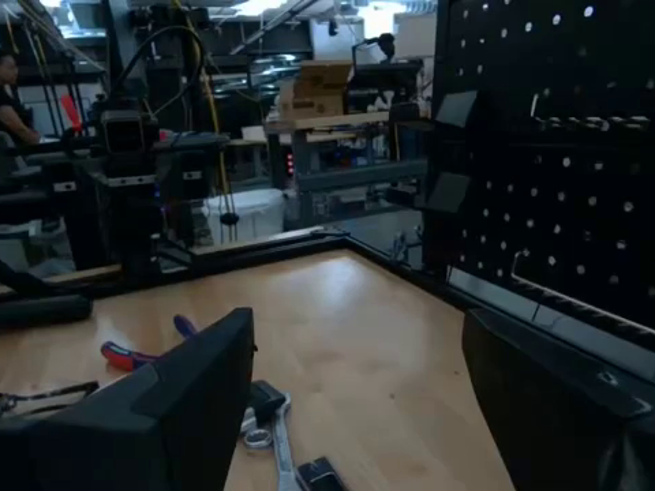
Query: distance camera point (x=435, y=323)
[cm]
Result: 52.3 centimeters.
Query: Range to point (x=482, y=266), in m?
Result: 0.534 meters.
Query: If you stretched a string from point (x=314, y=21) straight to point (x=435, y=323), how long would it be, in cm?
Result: 495.5 centimeters.
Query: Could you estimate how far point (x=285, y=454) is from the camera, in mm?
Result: 334 millimeters.
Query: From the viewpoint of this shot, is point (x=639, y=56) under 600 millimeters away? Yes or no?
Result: Yes.
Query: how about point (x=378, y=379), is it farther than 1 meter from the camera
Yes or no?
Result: No.
